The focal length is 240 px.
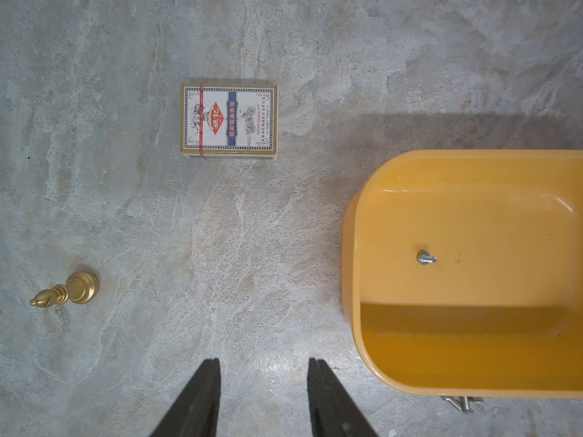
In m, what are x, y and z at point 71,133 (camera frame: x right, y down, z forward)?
(-0.213, -0.078, 0.218)

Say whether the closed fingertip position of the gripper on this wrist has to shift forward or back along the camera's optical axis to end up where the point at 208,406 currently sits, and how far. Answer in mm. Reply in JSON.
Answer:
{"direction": "back", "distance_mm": 21}

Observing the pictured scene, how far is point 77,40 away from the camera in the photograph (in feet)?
0.726

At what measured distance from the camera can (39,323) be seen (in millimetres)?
210

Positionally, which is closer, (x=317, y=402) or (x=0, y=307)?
(x=317, y=402)

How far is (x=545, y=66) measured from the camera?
10.41 inches

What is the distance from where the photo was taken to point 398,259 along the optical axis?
243 millimetres

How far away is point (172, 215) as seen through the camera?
0.226 meters

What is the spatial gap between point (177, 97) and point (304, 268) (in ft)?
0.646

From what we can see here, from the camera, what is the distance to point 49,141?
216mm

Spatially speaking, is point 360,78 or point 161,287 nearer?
point 161,287

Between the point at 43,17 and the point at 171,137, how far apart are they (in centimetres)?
16.4

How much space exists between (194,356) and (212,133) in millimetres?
197

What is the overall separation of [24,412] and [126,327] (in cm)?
13.1

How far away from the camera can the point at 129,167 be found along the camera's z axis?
223mm

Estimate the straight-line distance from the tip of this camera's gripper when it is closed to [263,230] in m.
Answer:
0.150

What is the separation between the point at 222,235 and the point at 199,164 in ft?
0.223

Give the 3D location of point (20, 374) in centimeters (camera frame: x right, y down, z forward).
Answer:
(-26.7, 14.3, 20.6)

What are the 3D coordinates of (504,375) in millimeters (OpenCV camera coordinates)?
(162, 113, 201)

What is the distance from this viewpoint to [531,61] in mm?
263

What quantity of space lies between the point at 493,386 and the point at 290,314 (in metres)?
0.155

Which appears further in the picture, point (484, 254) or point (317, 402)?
point (484, 254)

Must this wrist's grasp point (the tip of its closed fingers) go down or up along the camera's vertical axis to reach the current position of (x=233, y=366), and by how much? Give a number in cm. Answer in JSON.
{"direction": "down", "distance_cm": 8.1}

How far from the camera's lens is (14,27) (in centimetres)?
21.6

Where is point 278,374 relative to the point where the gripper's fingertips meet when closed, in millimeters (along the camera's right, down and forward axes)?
(-3, 88, 140)
